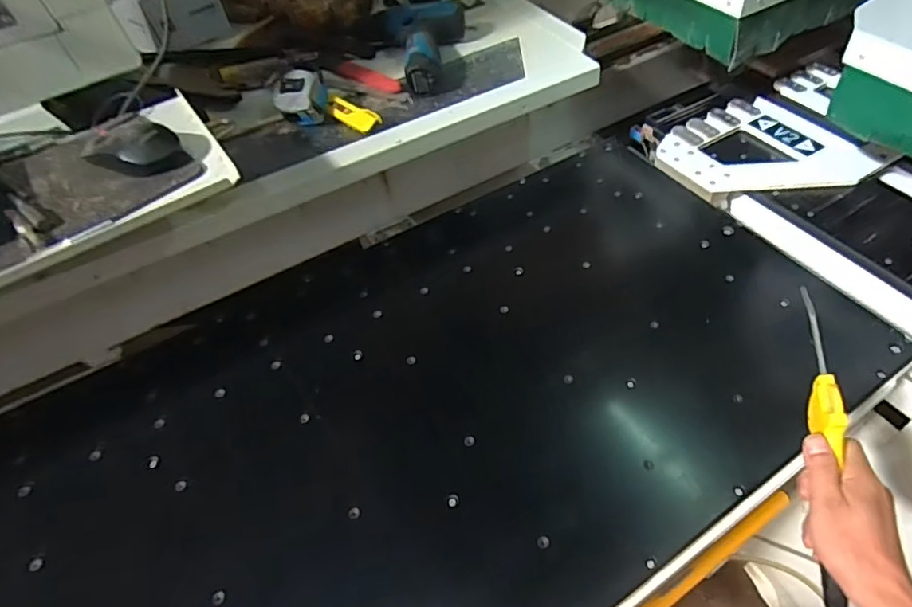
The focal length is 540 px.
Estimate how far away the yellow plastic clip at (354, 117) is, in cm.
75.1
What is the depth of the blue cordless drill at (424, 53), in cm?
84.4
